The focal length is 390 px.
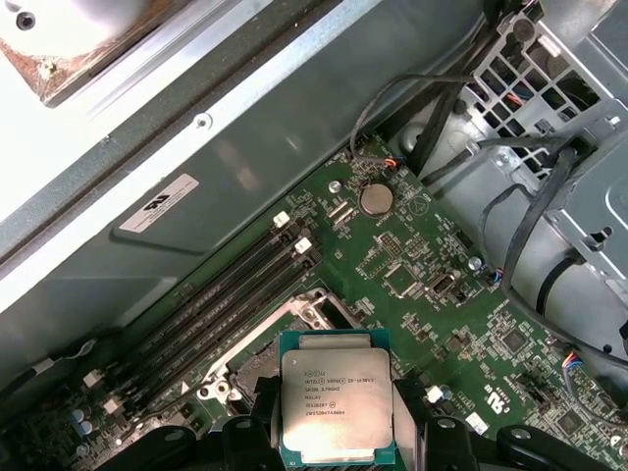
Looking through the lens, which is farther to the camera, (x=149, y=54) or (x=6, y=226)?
(x=149, y=54)

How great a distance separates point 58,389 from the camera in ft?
0.802

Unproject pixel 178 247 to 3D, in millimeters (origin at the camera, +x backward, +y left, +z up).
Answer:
(-197, 69, -4)

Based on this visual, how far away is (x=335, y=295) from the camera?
0.797 ft

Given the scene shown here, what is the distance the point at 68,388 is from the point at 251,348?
4.76 inches

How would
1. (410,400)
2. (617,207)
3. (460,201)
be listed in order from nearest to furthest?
1. (410,400)
2. (617,207)
3. (460,201)

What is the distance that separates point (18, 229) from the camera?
0.100m

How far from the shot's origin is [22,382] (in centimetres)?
19.5

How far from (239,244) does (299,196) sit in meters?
0.049

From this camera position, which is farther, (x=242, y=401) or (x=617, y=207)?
(x=242, y=401)

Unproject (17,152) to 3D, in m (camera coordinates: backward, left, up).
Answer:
(-0.277, 0.215, 0.063)

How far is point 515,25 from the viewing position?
186 millimetres

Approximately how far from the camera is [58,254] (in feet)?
0.333

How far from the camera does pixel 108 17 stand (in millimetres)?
272

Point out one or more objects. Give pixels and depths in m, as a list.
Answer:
- cpu (334, 400): 0.143 m

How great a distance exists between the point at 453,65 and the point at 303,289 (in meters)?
0.171

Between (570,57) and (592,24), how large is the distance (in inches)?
0.59

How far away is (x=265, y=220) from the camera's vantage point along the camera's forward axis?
0.248 metres
